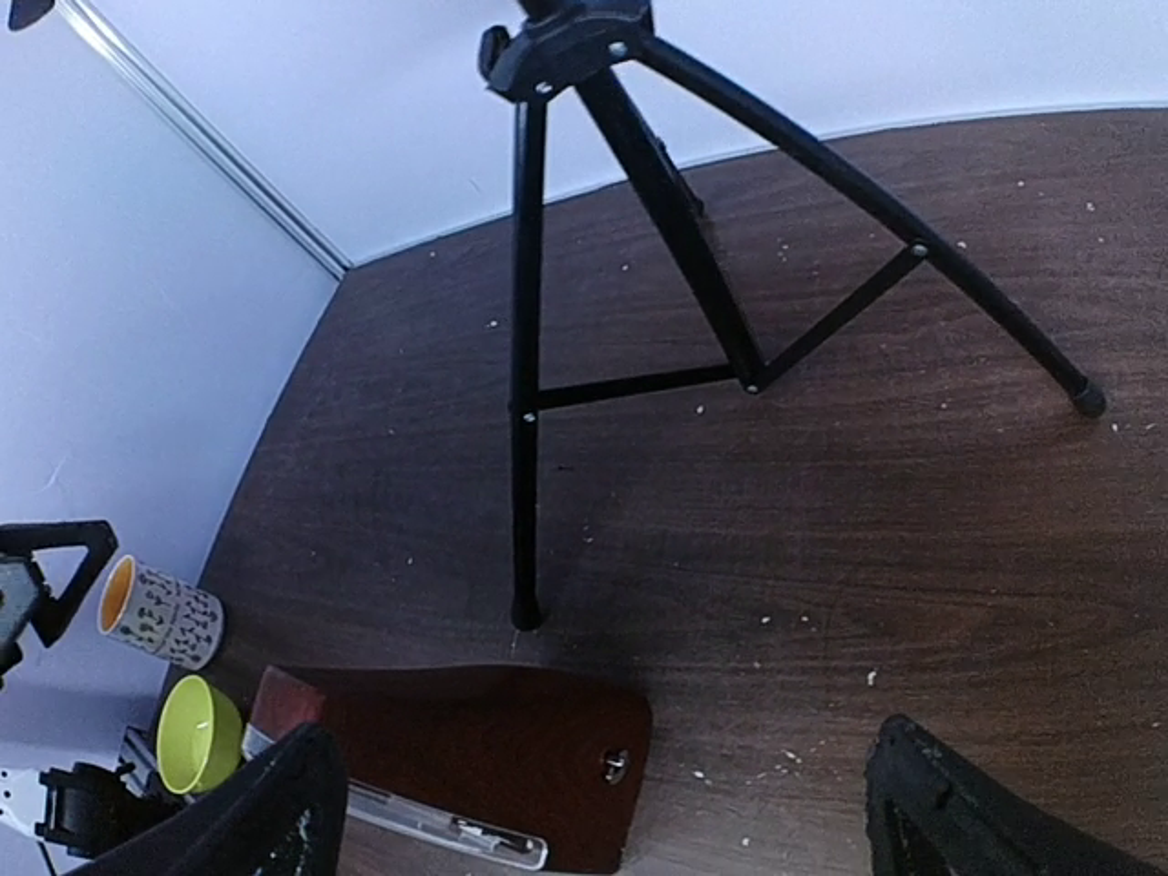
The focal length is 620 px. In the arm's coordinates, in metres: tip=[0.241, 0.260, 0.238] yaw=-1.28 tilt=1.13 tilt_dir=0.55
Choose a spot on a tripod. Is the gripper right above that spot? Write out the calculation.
Tripod: pixel (570, 44)
Spot straight below the gripper: (826, 793)
Gap right in the image ≈ 0.010 m (measured in the arm's xy plane; from this camera angle, the point appears left of the landing spot)
Gap up in the image ≈ 0.218 m
Image right, in the arm's axes = (cos(yaw), sin(yaw)) = (cos(-1.28), sin(-1.28)) = (0.287, -0.958)
Image up, in the arm's axes = (-sin(yaw), cos(yaw)) = (0.958, 0.287)
Move = gap right × image right + gap up × image up = 0.010 × (0.287, -0.958) + 0.218 × (0.958, 0.287) = (0.212, 0.053) m
Target = tip + move = (0.241, 0.260) + (0.212, 0.053) = (0.453, 0.313) m
Length of the move = √(0.212² + 0.053²) = 0.219 m
Lined up (within 0.02 m)? 0.219 ≥ 0.02, so no
